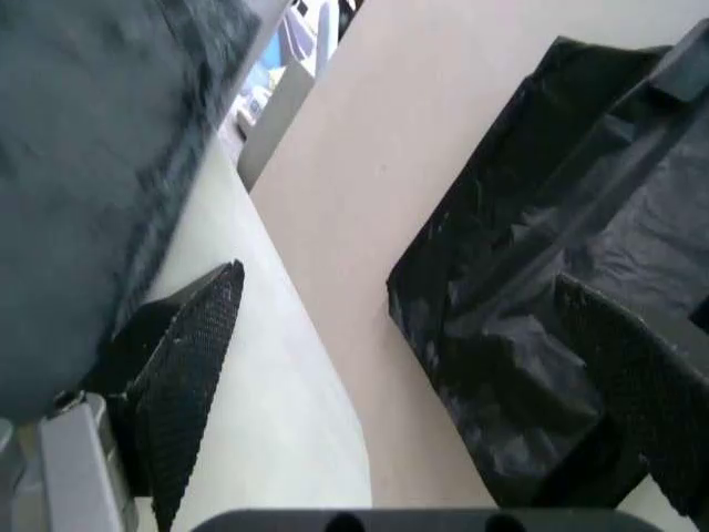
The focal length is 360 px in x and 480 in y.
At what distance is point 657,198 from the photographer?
0.303 meters

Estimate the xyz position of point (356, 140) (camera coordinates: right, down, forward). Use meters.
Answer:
(0.009, -0.173, 0.649)

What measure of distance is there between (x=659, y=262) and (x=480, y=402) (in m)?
0.162

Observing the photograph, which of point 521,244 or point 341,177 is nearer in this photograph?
point 521,244

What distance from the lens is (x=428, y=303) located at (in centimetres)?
46.4

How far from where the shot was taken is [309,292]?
63.0 centimetres

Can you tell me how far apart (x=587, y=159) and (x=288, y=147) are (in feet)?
1.837

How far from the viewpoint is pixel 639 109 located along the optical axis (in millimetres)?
357

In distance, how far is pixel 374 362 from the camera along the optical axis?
51.8 centimetres

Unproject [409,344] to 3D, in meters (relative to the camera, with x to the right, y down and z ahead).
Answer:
(0.073, 0.070, 0.451)

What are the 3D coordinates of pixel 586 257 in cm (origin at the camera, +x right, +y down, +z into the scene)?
(20.8, -0.7, 31.7)

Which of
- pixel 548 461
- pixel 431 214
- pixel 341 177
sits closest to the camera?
pixel 548 461

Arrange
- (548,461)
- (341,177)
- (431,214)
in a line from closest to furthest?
(548,461), (431,214), (341,177)

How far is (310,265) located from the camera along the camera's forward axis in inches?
25.30

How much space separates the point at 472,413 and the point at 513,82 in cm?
34.6

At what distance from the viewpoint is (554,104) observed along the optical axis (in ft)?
1.341

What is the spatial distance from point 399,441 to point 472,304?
169 millimetres

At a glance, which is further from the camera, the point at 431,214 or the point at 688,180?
the point at 431,214

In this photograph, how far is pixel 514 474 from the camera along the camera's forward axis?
0.887ft

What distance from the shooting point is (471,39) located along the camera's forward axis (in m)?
0.546

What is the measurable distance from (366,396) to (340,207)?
0.249 metres

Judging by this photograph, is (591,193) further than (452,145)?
No
